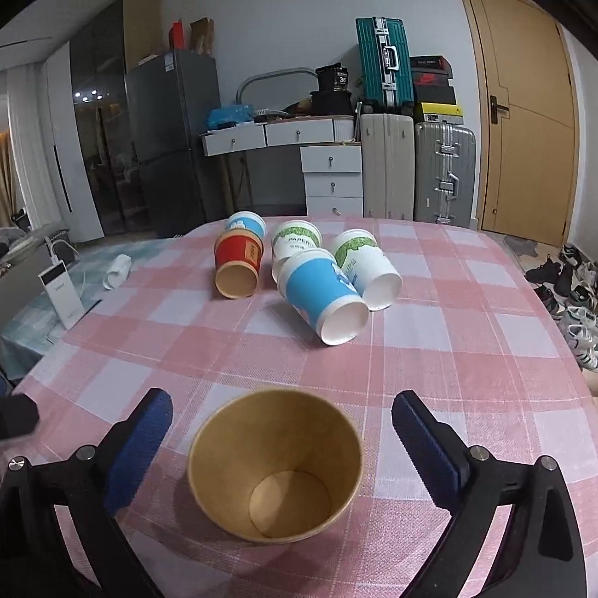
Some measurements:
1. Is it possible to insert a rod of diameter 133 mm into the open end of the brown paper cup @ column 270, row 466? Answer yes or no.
no
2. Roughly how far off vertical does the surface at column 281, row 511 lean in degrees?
88
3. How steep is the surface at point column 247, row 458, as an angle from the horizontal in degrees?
87
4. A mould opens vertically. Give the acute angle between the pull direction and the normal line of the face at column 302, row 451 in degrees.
88
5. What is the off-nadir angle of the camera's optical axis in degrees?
57
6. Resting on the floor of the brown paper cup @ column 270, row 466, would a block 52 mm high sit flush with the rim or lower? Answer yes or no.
yes
